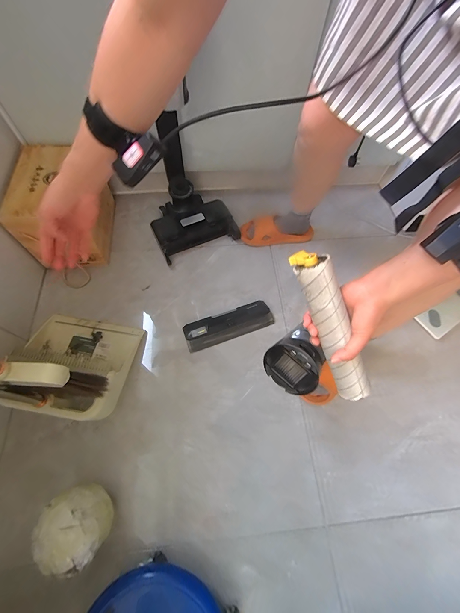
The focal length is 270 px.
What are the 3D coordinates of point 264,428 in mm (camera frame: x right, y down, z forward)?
(86, 304, 667)

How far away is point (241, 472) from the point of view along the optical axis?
61.8cm

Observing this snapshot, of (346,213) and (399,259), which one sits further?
(346,213)

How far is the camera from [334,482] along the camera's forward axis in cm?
62.3

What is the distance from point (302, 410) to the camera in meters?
0.69

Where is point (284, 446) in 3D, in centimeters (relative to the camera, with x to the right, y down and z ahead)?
(13.1, 33.8, 64.9)

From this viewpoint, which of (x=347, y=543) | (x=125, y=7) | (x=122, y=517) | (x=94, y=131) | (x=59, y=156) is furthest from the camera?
(x=59, y=156)

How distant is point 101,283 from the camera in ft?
2.66

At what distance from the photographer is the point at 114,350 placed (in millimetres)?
721

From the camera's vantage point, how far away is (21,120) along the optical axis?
0.71 meters

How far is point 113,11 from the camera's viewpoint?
10.47 inches

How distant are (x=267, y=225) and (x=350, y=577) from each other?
36.53 inches

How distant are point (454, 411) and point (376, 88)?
2.463 ft

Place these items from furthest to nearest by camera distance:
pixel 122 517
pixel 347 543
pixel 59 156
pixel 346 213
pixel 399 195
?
pixel 346 213
pixel 59 156
pixel 347 543
pixel 122 517
pixel 399 195

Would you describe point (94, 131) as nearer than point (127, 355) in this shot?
Yes

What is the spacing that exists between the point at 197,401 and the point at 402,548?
0.59 m

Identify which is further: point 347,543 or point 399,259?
point 347,543

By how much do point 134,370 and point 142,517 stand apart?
0.32 metres

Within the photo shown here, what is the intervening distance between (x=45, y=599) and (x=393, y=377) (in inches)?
35.95

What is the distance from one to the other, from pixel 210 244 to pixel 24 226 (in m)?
0.50

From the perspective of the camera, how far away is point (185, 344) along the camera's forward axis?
0.74 meters

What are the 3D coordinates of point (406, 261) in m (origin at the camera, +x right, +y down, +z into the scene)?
(0.219, -0.056, 0.332)

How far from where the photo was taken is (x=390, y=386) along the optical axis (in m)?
0.73
